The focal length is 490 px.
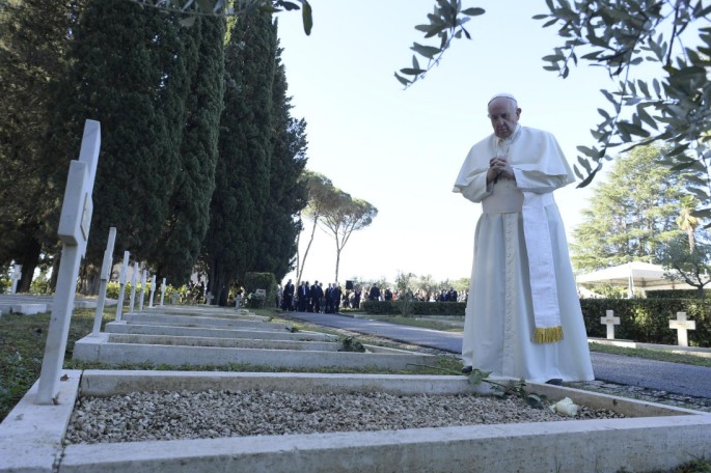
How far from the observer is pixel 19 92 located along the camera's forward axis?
13182mm

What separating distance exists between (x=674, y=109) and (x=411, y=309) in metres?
22.5

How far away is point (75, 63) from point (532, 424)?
14.1 metres

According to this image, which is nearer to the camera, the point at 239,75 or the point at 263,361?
the point at 263,361

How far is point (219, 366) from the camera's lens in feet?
11.3

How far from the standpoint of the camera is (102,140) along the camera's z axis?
1281 cm

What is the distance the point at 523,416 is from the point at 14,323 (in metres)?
6.03

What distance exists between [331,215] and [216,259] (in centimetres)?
2328

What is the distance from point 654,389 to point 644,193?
40.2 metres

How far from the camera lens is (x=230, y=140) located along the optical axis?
19.6 metres

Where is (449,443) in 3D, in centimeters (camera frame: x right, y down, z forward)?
(27, 59, 140)

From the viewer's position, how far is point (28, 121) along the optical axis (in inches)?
547

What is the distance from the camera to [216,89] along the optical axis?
51.6ft

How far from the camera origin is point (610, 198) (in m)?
39.4

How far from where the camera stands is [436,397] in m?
2.79

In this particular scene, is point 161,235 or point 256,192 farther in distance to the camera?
point 256,192

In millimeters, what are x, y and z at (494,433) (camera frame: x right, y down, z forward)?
(428, 606, 1517)

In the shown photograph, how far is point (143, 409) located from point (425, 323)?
1276 centimetres

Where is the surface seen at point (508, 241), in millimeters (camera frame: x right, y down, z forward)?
(1193, 36, 3850)

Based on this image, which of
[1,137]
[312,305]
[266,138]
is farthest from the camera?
[312,305]

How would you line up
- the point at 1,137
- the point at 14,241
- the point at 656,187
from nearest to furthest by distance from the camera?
the point at 1,137
the point at 14,241
the point at 656,187

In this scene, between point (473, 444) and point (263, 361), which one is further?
point (263, 361)

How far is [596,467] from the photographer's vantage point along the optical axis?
1645 millimetres
